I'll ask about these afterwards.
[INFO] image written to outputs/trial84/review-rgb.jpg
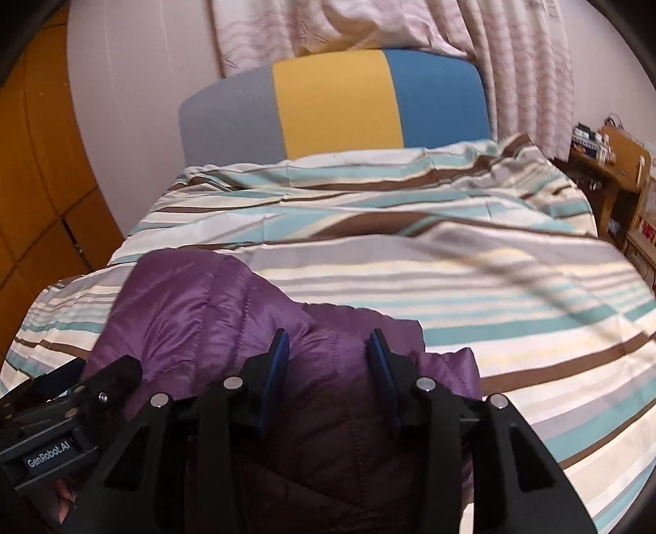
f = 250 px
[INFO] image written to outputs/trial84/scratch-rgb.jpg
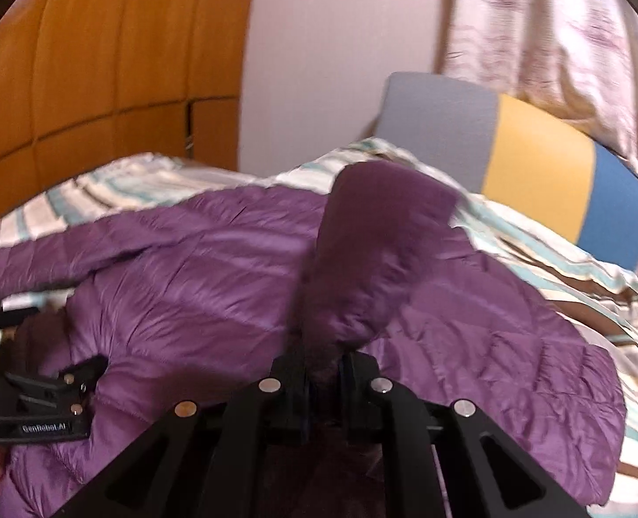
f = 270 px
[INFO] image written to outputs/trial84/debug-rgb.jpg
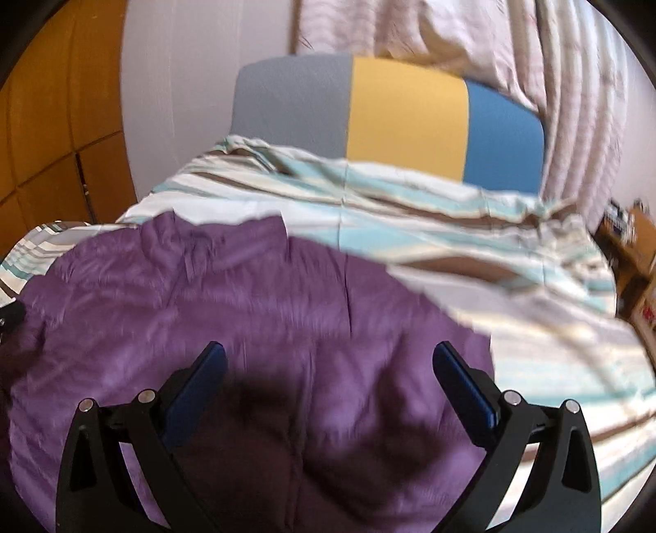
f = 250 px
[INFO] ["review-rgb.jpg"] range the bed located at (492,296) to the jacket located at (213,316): 24 centimetres
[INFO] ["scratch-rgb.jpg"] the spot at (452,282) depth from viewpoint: 22 centimetres
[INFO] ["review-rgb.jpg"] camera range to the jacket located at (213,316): 12 centimetres
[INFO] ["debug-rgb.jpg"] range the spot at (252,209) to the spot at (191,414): 35 centimetres
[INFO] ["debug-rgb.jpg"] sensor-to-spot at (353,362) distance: 15 centimetres
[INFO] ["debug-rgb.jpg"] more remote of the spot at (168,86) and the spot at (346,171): the spot at (168,86)
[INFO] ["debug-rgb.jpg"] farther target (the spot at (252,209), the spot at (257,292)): the spot at (252,209)
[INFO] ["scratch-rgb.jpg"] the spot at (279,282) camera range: 20 centimetres
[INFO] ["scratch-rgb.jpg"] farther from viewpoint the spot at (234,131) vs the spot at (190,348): the spot at (234,131)
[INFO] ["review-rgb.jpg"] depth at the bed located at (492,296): 21 centimetres
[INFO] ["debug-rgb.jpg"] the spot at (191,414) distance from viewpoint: 7 centimetres
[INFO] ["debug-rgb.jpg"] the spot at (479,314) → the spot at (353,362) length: 15 centimetres
